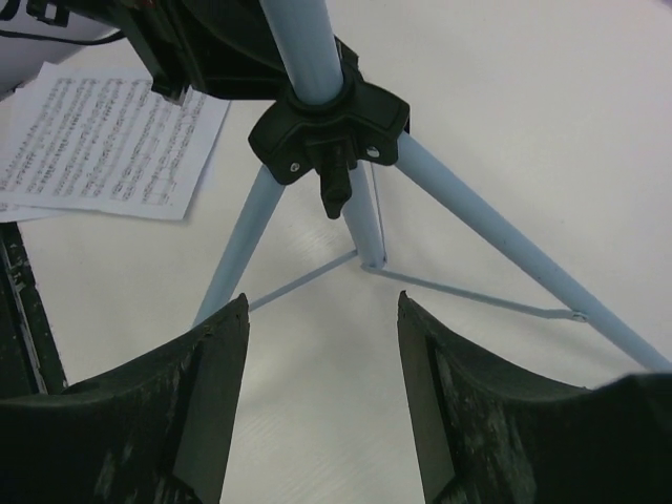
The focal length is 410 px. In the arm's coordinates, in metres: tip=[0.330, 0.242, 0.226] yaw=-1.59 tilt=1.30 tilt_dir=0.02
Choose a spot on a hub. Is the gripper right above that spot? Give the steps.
Hub: pixel (328, 130)
Going straight down, the gripper lands at: (371, 382)
Gap right in the picture ≈ 0.006 m (measured parallel to the ground, though from here the point appears left of the landing spot)
Gap up in the picture ≈ 0.063 m
Picture right, in the arm's axes = (cos(yaw), sin(yaw)) = (cos(-1.59), sin(-1.59)) = (-0.019, -1.000)
Picture up, in the arm's axes = (-sin(yaw), cos(yaw)) = (1.000, -0.019)
Move = gap right × picture right + gap up × picture up = 0.006 × (-0.019, -1.000) + 0.063 × (1.000, -0.019) = (0.063, -0.007) m
New position = tip + move = (0.330, 0.242) + (0.063, -0.007) = (0.393, 0.235) m
Length of the move = √(0.063² + (-0.007)²) = 0.063 m
Lined up (within 0.02 m)? 0.063 ≥ 0.02, so no
